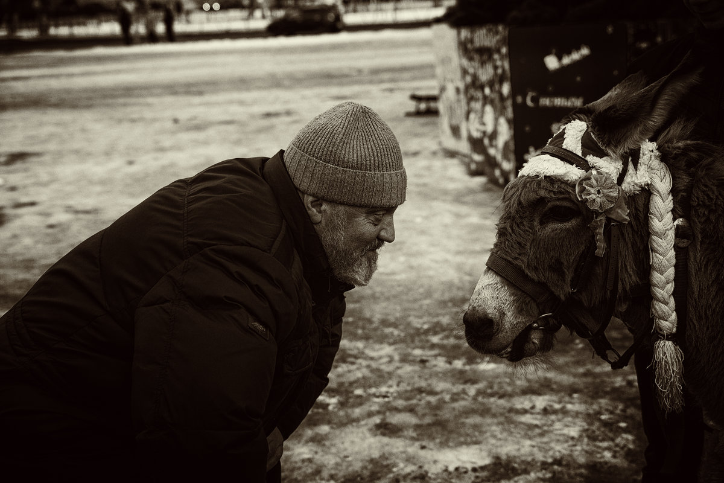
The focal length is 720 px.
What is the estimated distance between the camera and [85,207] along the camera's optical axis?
8172mm

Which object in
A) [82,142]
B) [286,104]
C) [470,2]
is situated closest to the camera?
[470,2]

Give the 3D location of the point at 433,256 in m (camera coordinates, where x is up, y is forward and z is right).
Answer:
(-0.13, 6.41, 0.63)

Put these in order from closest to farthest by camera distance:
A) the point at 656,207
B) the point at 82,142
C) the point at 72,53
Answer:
the point at 656,207 → the point at 82,142 → the point at 72,53

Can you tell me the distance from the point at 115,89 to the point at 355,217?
17.9 m

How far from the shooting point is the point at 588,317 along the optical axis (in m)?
2.38

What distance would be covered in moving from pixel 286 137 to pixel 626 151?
357 inches

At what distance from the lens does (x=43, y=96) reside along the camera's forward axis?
703 inches

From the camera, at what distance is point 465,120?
9.08 metres

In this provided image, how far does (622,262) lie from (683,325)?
0.27m

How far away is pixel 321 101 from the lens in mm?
14562

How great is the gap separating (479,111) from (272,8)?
43.2 m

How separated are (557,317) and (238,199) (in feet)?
3.65

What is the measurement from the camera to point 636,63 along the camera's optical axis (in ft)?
9.04

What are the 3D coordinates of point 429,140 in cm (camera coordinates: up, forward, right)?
(153, 1095, 102)

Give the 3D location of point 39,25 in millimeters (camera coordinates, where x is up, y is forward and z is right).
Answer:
(12687, 42469, -18915)

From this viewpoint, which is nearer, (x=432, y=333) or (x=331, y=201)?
(x=331, y=201)

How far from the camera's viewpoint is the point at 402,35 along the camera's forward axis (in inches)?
1297

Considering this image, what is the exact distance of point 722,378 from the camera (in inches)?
90.0

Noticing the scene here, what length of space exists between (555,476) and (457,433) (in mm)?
589

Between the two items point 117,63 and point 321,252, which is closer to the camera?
point 321,252

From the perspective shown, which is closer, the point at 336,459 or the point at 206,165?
the point at 336,459

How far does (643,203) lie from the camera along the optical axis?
2.22m
